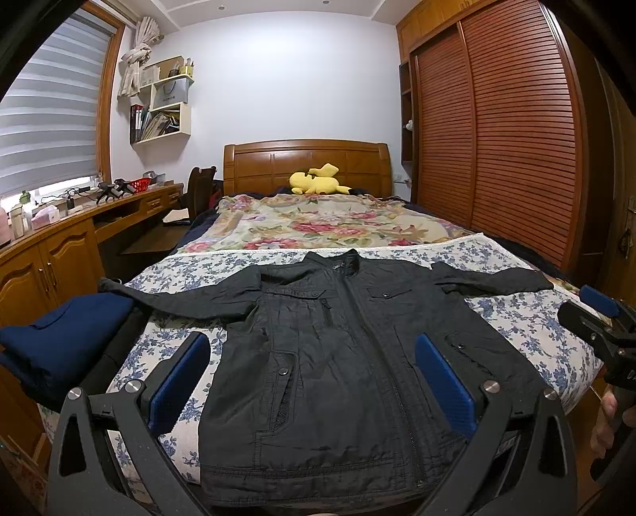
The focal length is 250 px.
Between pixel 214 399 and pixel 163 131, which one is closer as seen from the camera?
pixel 214 399

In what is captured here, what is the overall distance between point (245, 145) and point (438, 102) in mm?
1572

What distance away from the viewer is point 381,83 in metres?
1.763

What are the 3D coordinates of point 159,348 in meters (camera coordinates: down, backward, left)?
(0.155, -0.381, 0.290)

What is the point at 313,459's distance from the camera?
0.661ft

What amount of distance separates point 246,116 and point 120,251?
1490 mm

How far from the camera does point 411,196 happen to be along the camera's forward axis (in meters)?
1.807

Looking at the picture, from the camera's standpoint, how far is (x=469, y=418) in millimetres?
55

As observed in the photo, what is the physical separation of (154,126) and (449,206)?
2372mm

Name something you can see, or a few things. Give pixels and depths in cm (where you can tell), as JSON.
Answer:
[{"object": "wooden desk", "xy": [60, 238]}, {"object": "folded dark blue cloth", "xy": [60, 341]}, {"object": "bed", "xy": [557, 341]}, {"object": "slatted wardrobe", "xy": [497, 139], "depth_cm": 82.3}, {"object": "yellow plush toy", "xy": [318, 179], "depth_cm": 182.8}, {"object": "black jacket", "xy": [342, 357], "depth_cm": 35.6}]

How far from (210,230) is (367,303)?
0.948m

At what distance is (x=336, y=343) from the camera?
0.397 meters

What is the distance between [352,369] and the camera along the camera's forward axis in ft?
1.084

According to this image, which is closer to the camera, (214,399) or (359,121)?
(214,399)

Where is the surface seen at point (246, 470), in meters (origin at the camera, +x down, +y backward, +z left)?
(0.214, -0.184, 0.069)

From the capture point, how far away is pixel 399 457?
0.647ft

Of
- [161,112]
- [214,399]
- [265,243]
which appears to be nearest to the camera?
[214,399]

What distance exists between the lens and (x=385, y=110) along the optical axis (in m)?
1.877
